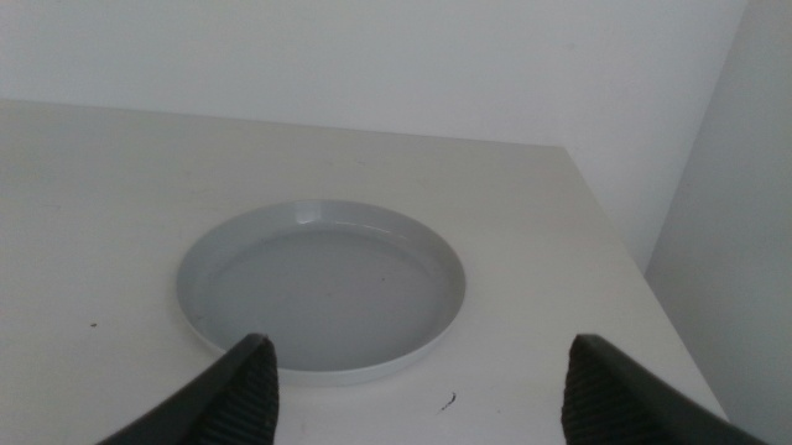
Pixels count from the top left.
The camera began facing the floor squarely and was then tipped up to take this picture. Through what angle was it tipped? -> 59°
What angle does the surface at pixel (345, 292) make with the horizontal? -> 0°
